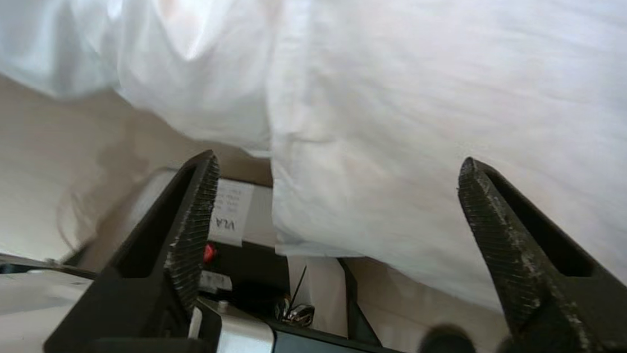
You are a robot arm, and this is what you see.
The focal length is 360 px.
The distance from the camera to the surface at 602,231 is twenty-two centimetres.
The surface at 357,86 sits twenty-two centimetres from the camera.
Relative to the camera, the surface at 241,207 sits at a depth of fifty-nine centimetres.
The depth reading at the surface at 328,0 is twenty-one centimetres.
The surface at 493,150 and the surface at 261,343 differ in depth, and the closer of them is the surface at 493,150.
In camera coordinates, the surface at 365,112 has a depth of twenty-two centimetres.
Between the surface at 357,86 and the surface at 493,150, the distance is eight centimetres.
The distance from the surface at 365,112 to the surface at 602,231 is seventeen centimetres.
